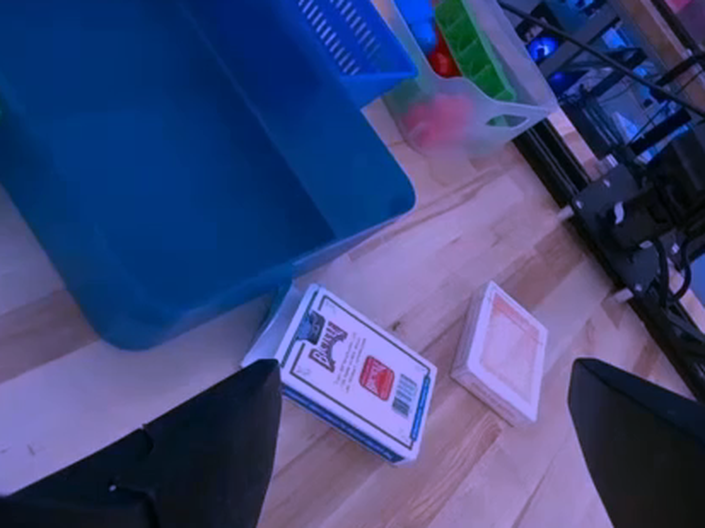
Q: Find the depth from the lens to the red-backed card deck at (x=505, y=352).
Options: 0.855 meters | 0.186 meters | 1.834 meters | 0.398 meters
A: 0.398 meters
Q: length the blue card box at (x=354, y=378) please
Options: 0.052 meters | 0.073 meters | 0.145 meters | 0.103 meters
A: 0.103 meters
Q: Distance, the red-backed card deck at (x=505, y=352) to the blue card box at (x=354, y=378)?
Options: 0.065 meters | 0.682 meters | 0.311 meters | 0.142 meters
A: 0.142 meters
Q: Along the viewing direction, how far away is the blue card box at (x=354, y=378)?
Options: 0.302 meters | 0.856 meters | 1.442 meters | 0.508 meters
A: 0.302 meters
